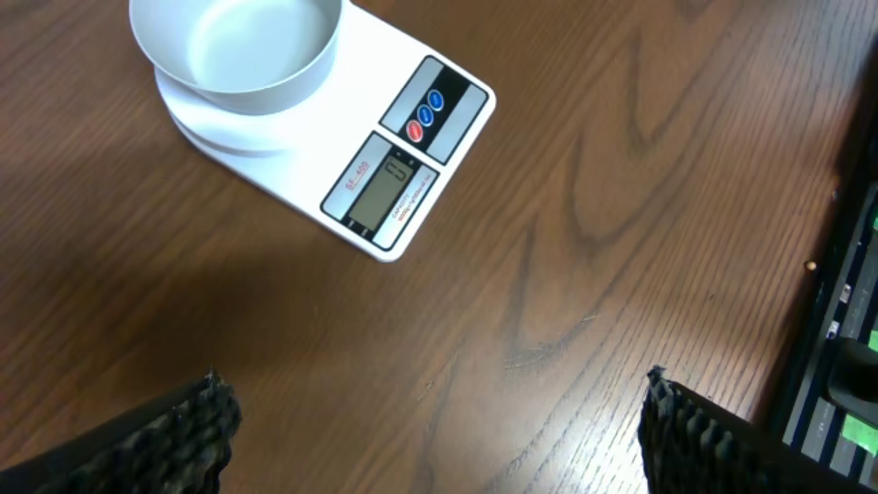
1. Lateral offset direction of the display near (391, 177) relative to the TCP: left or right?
left
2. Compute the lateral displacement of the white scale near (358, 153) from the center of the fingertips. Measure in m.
left: 0.057
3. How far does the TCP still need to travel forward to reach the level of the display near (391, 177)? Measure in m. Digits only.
0.224
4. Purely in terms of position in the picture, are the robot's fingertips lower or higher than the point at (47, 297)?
lower
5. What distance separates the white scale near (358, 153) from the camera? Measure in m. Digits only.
0.304
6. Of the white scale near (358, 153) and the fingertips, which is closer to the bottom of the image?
the fingertips
